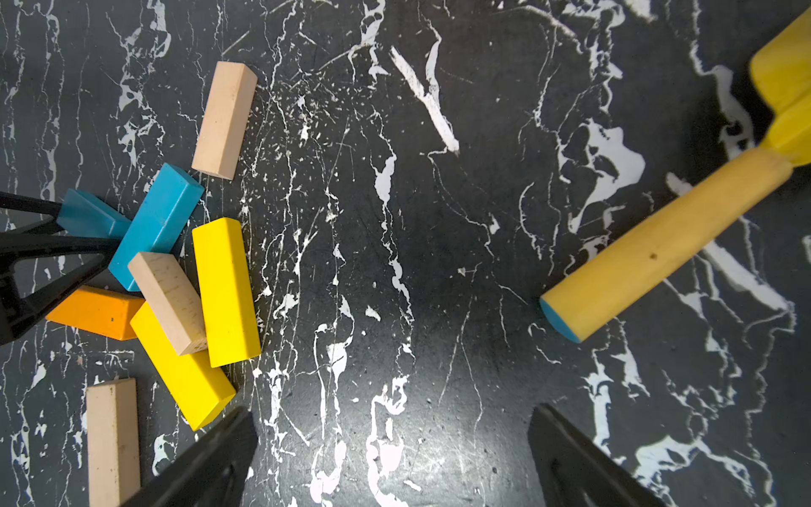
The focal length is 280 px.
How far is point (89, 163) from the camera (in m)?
0.26
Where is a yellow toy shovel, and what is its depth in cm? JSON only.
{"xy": [643, 257], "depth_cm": 12.1}
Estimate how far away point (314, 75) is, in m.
0.20
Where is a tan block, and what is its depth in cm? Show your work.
Location: (224, 125)
Edge pixels: (211, 175), (239, 63)
Apparent span = √((239 - 211)² + (175 - 63)²) = 115 px
True span ≈ 7.7 cm
Depth = focal length · true span / apparent span = 280 · 7.7 / 115 = 18.7 cm
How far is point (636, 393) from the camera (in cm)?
14.1
